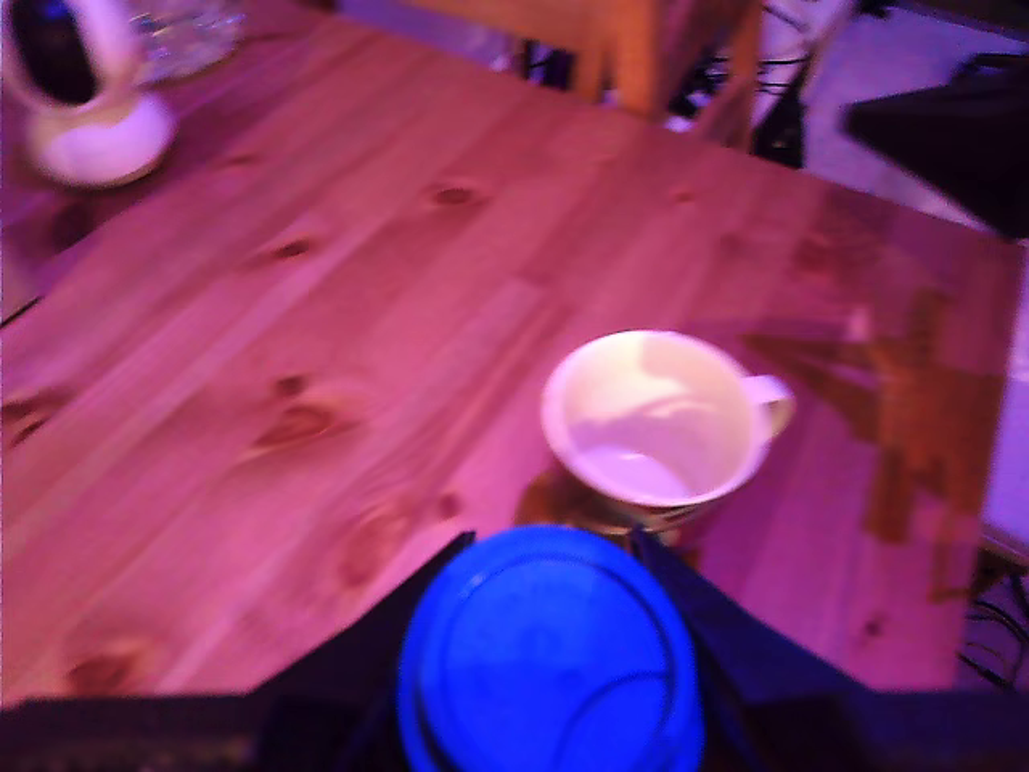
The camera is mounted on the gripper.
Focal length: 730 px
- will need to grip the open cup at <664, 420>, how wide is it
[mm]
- approx. 82 mm
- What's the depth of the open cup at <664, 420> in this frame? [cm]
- approx. 32.3 cm
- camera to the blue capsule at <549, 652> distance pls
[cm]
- approx. 8.0 cm
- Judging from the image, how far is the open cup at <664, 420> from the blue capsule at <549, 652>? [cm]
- approx. 25.2 cm
